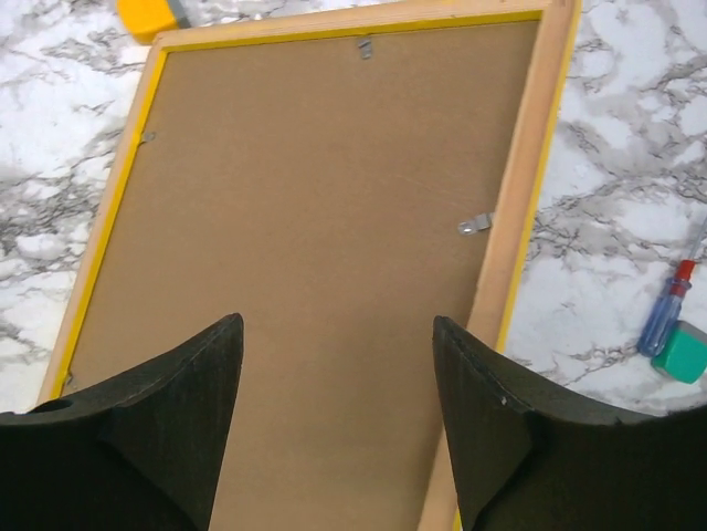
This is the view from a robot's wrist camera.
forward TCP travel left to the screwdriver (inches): 5.7
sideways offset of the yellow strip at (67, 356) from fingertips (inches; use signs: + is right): -9.1
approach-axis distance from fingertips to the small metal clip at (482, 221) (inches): 3.5
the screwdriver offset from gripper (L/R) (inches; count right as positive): +11.8
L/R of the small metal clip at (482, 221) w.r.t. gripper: right
